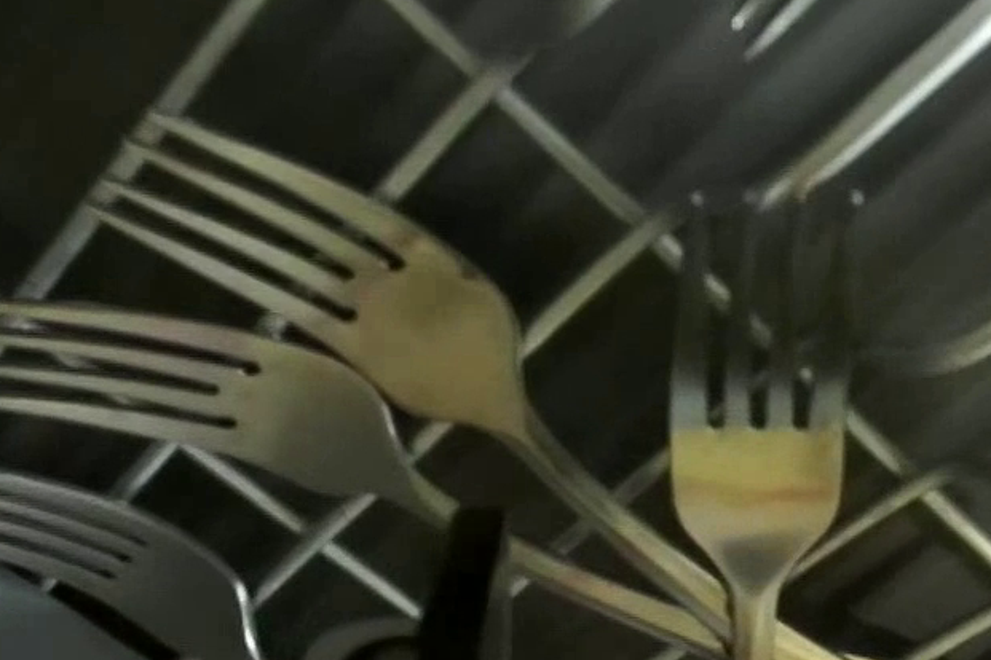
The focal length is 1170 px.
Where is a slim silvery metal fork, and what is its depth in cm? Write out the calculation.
Position in the image: (755, 421)
Edge pixels: (674, 501), (838, 507)
Apparent size = sqrt((838 - 674)^2 + (507 - 501)^2) = 164 px
Physical size: about 2.5 cm
Distance = focal length * physical size / apparent size = 1170 * 2.5 / 164 = 17.8 cm
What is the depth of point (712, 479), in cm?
17.9
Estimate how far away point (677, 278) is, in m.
0.184
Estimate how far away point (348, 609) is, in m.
0.225
